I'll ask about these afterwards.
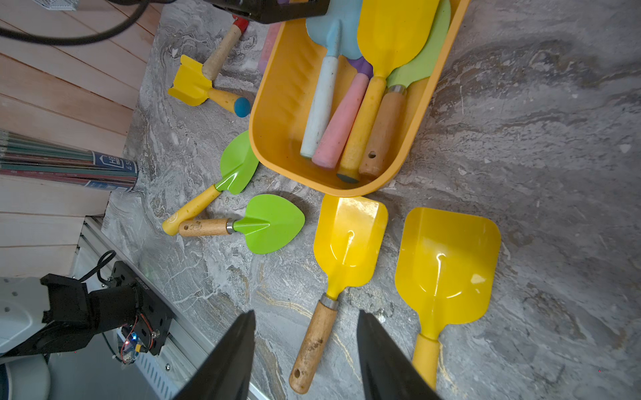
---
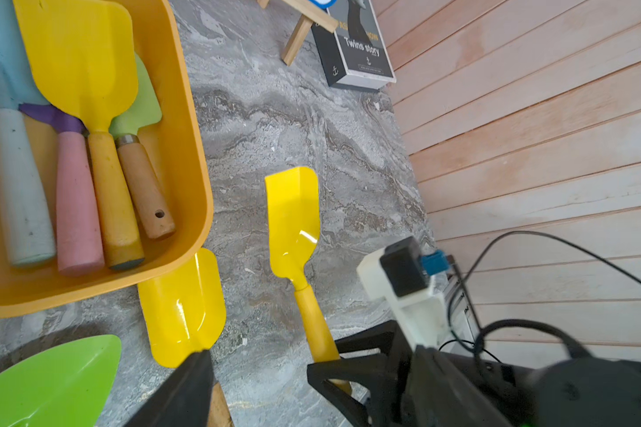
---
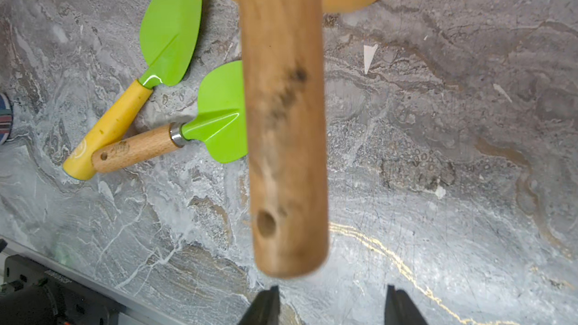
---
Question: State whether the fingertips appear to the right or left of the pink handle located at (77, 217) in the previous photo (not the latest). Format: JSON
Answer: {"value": "right"}

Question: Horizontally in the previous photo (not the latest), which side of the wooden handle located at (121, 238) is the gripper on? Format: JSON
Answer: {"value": "right"}

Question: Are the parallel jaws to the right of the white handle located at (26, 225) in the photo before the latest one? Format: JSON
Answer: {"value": true}

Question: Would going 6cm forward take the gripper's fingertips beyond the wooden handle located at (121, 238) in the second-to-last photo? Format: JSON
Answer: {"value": false}

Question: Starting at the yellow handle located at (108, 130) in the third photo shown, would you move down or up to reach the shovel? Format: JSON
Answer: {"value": "up"}

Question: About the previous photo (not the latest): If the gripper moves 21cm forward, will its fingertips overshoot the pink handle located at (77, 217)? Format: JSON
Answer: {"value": true}

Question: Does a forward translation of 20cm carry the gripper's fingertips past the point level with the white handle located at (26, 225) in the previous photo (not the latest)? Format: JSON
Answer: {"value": true}

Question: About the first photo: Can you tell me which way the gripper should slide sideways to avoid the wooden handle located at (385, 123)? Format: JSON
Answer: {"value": "left"}

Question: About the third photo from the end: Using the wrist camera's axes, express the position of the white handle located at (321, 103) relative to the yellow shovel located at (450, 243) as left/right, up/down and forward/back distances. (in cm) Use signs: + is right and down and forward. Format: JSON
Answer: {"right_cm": -10.7, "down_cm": -13.1, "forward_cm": 5.0}

